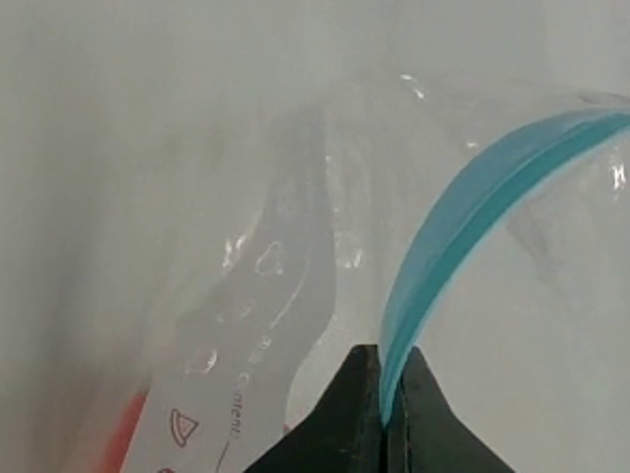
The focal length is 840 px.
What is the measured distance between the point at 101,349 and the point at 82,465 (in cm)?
3.4

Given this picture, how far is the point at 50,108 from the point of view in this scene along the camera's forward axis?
260 mm

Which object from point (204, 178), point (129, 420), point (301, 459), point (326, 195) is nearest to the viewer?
point (301, 459)

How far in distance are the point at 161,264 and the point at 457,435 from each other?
19.1 cm

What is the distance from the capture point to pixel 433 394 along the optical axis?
0.383ft

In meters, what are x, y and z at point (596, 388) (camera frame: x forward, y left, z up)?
(0.442, -0.153, -0.083)

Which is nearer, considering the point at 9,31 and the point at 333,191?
the point at 9,31

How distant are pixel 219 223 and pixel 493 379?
16.2 cm

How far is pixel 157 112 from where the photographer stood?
285mm

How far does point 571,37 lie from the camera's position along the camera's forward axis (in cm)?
48.2

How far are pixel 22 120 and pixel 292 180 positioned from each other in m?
0.103

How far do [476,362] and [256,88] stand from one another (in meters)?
0.159

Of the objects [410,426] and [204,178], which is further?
[204,178]

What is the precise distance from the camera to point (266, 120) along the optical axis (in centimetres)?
31.7

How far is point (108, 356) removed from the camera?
0.852ft

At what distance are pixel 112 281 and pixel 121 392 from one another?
0.113ft

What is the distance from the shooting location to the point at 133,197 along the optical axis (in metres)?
0.275

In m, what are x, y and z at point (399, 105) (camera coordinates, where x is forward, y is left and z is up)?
(0.367, -0.037, 0.057)

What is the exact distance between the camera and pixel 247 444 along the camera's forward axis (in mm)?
272

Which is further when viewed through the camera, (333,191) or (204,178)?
(333,191)

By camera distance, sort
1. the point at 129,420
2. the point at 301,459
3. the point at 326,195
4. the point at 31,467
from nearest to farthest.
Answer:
the point at 301,459 → the point at 31,467 → the point at 129,420 → the point at 326,195

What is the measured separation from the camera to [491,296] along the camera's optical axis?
390 mm

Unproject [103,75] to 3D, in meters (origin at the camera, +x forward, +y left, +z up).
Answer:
(0.274, 0.067, 0.051)
